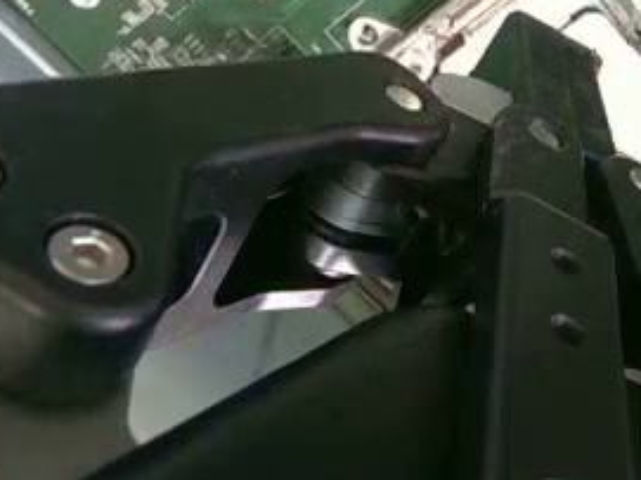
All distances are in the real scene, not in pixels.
[request] Distance between pixel x=173, y=474 and pixel x=76, y=280 please
[reply] The distance is about 0.7 in.
[request] Distance from pixel x=60, y=1 to pixel x=545, y=209?
[reply] About 6.8 in apart.
[request] Looking at this photo, what's the depth of pixel x=60, y=1?
[reply] Somewhere near 9.4 in.
[request] Is pixel x=396, y=422 further back in the scene than pixel x=545, y=209? Write 1 for yes and 0 for no.
[reply] 0
[request] How far apart are pixel x=3, y=29 and pixel x=83, y=109 in real space, point to point?
[reply] Approximately 6.3 in.
[request] Of the two, pixel x=173, y=474 and pixel x=3, y=29, which one is farther back?
[reply] Pixel x=3, y=29 is the farther one.
[request] Looking at this photo, what's the depth of pixel x=76, y=280?
[reply] The depth is 3.0 in.
